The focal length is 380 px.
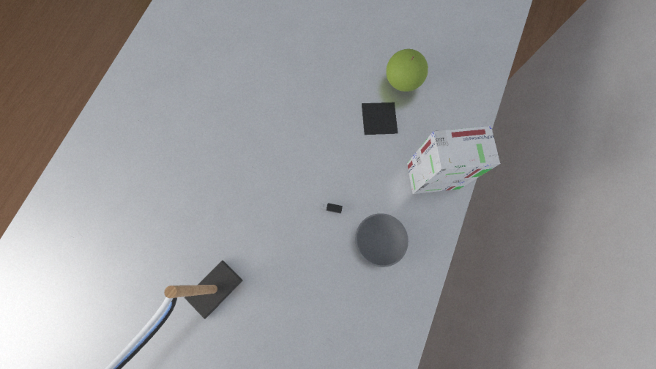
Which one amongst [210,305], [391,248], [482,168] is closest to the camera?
[482,168]

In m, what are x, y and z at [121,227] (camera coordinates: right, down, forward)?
(-0.380, 0.079, 0.698)

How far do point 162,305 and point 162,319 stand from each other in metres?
0.064

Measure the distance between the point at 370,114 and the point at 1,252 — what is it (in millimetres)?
727

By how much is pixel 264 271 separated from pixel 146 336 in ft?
0.721

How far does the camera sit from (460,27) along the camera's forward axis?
2.765 feet

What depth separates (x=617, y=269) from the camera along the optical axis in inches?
25.39

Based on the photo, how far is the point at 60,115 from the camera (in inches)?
63.16

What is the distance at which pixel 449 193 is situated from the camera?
74.5 cm

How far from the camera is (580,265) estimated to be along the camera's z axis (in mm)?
739

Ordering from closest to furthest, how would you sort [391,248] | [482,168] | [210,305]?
[482,168]
[210,305]
[391,248]

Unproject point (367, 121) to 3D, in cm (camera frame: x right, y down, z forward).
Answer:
(8.0, -12.7, 77.1)

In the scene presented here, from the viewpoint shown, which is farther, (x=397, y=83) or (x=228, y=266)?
(x=397, y=83)

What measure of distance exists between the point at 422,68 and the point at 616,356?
0.571 m

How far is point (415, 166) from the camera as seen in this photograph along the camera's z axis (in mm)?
705

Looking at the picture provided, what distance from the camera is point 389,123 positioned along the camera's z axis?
2.536ft

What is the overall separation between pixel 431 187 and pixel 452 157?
0.413ft

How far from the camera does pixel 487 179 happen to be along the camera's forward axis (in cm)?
143.4

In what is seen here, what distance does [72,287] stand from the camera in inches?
26.31

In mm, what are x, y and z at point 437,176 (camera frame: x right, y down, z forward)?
(179, -13, 623)

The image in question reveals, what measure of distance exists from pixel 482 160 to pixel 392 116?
24.1 centimetres

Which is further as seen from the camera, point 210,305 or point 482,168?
point 210,305
